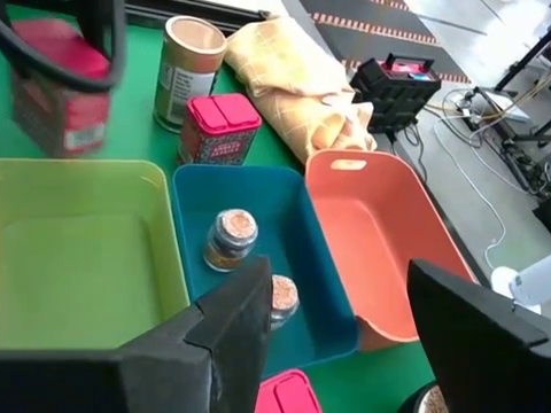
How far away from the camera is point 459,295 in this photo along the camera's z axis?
0.074 metres

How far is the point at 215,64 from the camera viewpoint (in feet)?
1.257

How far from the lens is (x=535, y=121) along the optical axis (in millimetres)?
3011

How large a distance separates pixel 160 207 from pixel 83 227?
72 mm

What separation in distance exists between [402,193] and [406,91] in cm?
172.1

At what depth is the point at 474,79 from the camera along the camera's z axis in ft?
10.862

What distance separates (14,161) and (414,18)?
418.3 centimetres

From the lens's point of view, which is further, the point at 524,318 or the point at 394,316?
the point at 394,316

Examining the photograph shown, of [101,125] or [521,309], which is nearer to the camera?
[521,309]

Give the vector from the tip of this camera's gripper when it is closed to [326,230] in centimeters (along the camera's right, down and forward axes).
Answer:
(3.9, 0.8, 32.5)

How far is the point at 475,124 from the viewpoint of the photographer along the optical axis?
9.130 feet

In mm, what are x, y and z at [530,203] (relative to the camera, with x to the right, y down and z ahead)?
(1786, -20, 2441)

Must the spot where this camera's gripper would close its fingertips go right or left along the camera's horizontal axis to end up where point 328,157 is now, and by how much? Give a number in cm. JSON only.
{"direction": "right", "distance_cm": 3.7}

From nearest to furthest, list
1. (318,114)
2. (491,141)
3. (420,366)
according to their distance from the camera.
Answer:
(420,366)
(318,114)
(491,141)

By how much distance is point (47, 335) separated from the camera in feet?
0.912

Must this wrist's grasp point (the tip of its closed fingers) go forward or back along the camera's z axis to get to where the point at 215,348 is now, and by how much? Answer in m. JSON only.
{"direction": "back", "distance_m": 0.047}

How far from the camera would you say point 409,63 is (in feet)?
6.423

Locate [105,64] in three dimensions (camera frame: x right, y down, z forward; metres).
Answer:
(-0.120, -0.100, 0.276)

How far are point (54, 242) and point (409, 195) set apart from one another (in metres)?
0.358

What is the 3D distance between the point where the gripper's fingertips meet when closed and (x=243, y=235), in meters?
0.214

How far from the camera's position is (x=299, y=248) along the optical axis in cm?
37.1

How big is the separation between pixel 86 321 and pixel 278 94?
34.3 centimetres

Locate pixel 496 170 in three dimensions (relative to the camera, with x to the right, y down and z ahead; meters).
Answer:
(1.590, -0.261, 2.541)

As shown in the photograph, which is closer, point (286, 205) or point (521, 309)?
point (521, 309)

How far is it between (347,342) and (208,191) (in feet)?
0.606

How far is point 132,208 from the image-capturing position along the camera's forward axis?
34.9 cm

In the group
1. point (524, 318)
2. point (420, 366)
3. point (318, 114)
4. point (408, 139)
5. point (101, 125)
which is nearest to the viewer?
point (524, 318)
